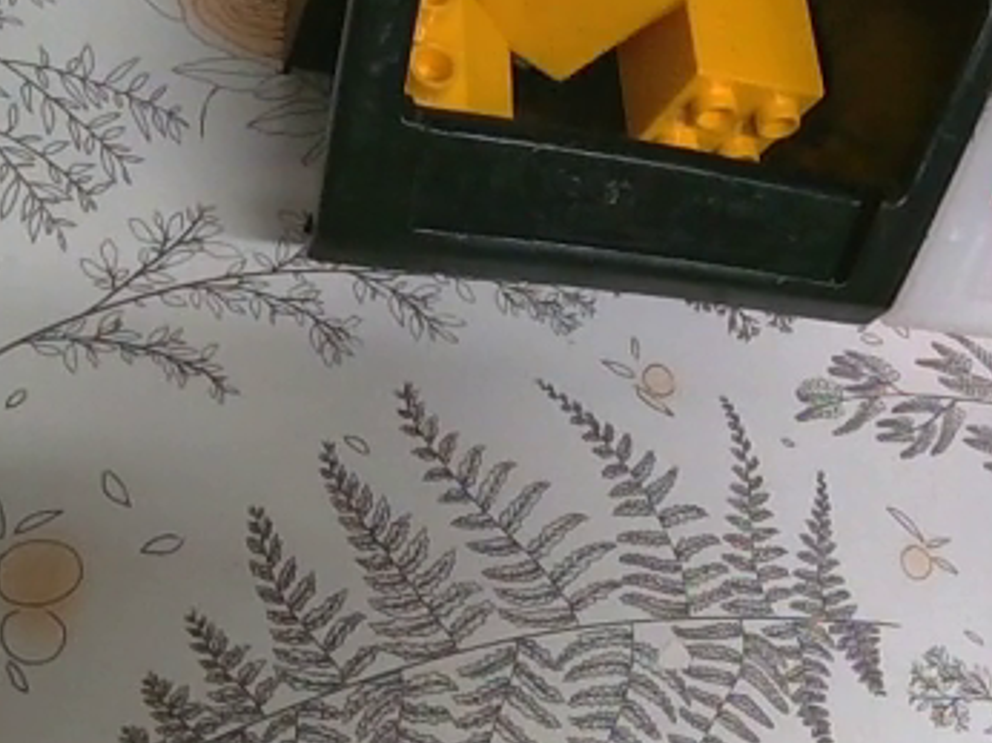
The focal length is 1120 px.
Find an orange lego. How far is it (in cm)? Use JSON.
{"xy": [723, 76], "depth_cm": 22.2}
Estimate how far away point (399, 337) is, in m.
0.218
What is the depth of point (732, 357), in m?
0.249
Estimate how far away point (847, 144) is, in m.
0.230
